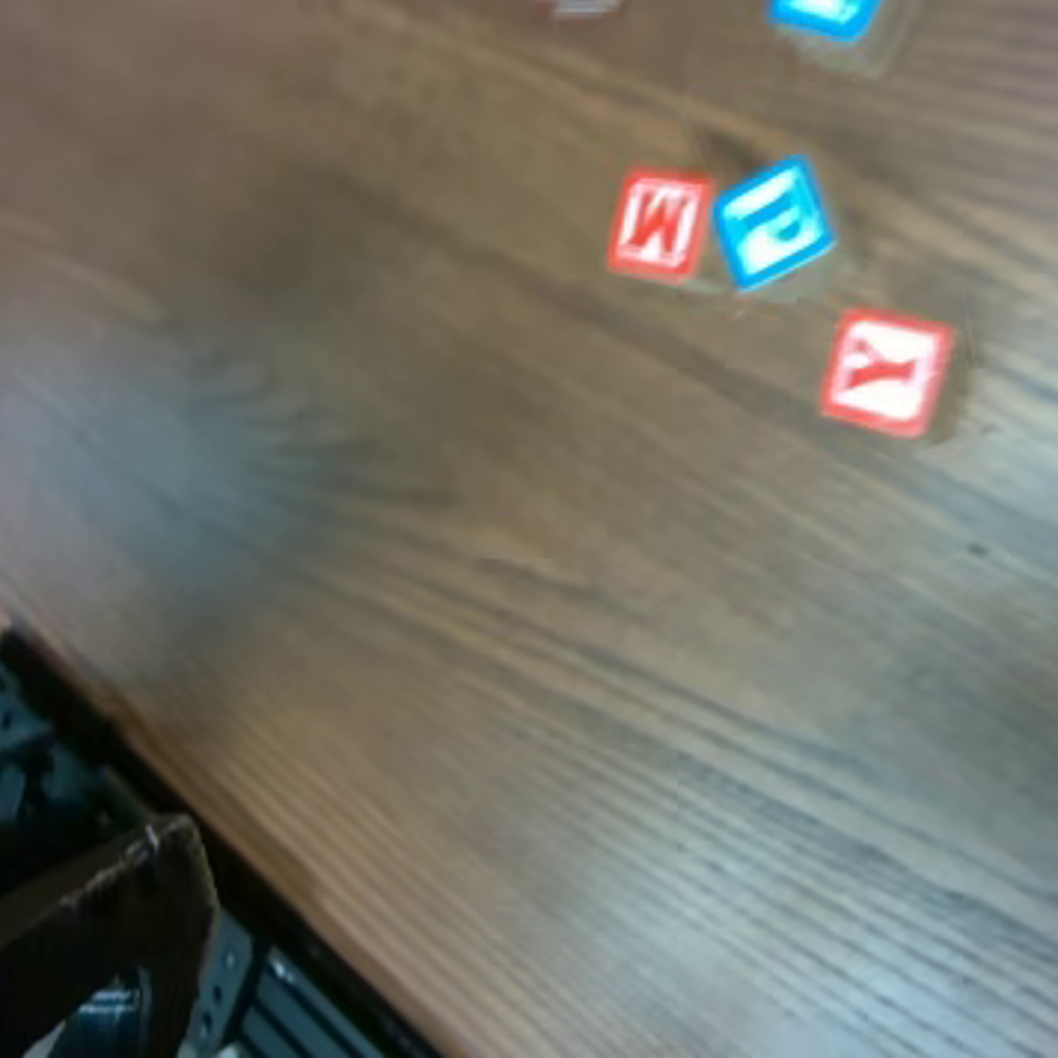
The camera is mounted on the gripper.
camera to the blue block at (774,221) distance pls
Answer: ~27.3 cm
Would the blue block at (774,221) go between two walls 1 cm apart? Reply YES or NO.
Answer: NO
